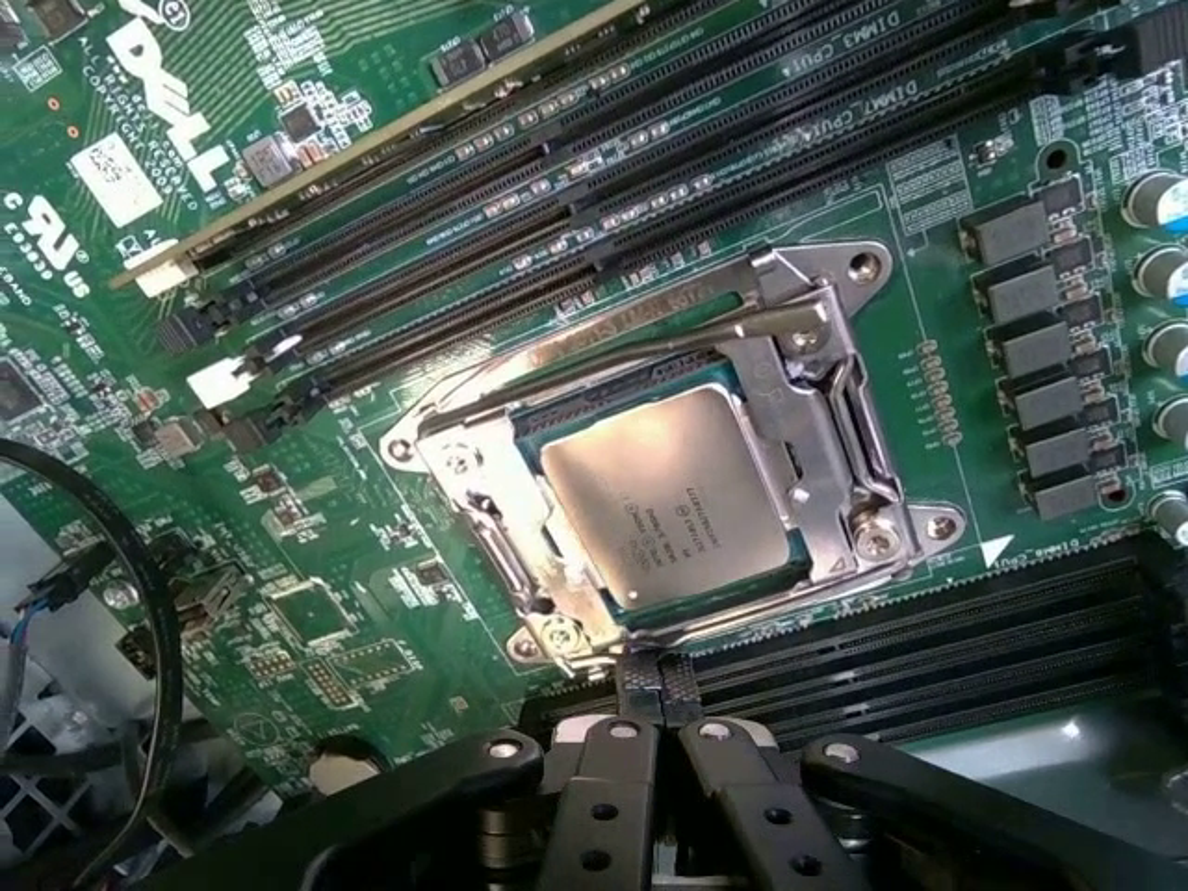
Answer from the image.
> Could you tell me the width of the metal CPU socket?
0.037 m.
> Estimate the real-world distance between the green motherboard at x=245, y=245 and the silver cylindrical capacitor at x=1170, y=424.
0.165 m.
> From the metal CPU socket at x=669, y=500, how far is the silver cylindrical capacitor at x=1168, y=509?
0.094 m.
